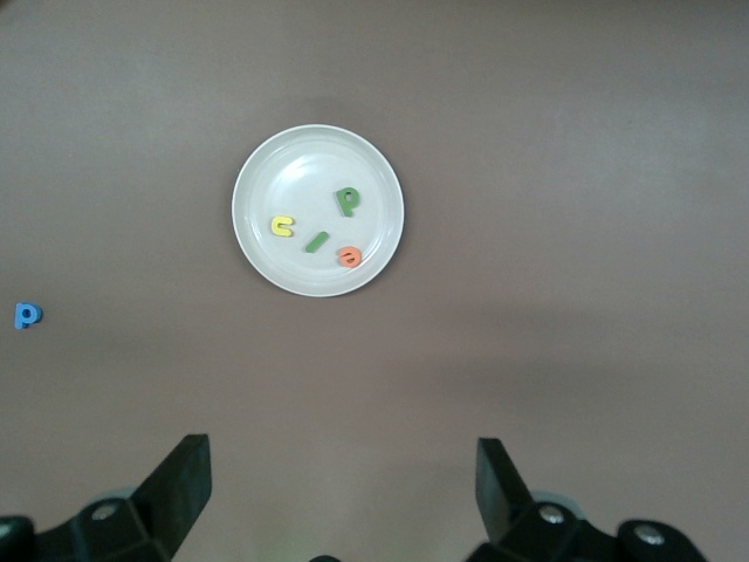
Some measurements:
Image up/down needed from the tool axis for the beige plate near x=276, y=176	up
L/R offset from the fingertips to the beige plate (centimetres)	left 10
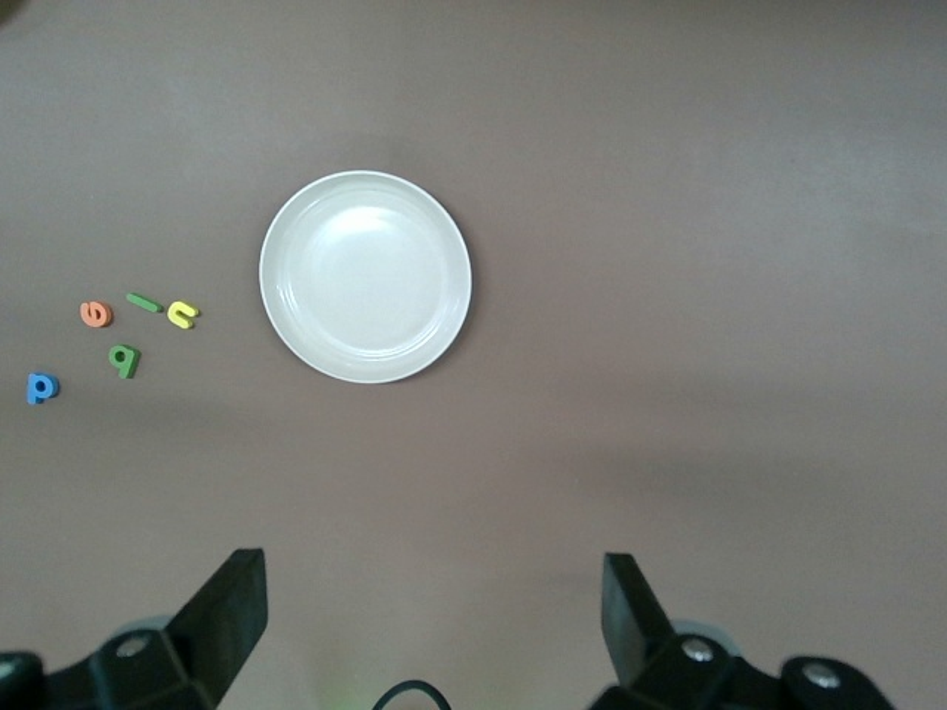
Image up/down needed from the tool axis for the beige plate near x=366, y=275	up
L/R offset from the fingertips to the beige plate (centimetres)	left 9
